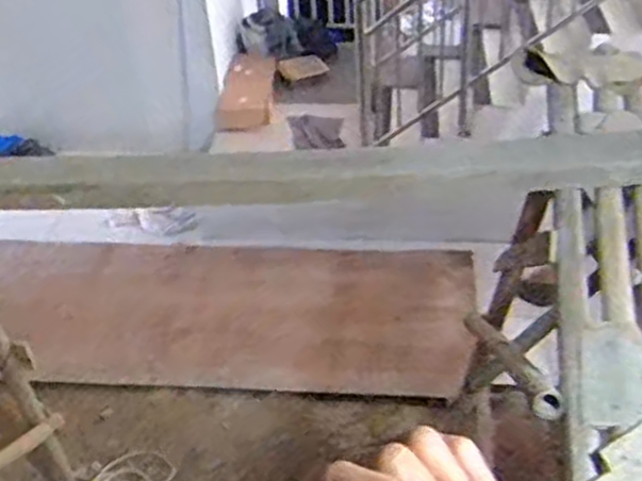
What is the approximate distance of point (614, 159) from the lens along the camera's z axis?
1621 millimetres

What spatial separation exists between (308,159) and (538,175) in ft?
1.548

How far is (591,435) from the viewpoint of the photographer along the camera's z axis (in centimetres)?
112.8

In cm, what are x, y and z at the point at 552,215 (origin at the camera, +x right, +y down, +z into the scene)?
(47.7, -5.2, 165.9)

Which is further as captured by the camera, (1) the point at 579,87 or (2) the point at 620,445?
(1) the point at 579,87

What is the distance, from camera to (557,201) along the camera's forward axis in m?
1.645

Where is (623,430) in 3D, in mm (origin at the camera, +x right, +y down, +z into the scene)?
(426, 267, 1118)

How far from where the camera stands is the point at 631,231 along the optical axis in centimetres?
153.5

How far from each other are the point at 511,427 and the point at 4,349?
1.670m

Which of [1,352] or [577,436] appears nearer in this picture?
[577,436]

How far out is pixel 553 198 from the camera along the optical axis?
5.394ft

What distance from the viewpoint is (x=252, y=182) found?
5.141ft

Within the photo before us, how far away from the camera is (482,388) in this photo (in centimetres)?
264.8

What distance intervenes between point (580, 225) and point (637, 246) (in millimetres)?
113

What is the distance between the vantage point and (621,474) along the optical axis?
1041 millimetres

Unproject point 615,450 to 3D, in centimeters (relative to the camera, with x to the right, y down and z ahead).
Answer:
(40.1, 28.6, 107.9)

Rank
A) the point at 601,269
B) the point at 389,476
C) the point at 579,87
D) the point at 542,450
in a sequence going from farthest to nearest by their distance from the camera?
the point at 542,450 > the point at 579,87 > the point at 601,269 > the point at 389,476

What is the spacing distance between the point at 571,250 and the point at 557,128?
1.269 feet

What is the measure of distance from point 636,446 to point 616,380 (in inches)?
5.30

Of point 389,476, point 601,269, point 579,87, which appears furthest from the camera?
point 579,87

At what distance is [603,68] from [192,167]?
3.297 ft

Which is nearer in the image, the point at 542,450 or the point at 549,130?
the point at 549,130

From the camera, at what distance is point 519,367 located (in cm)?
138.5
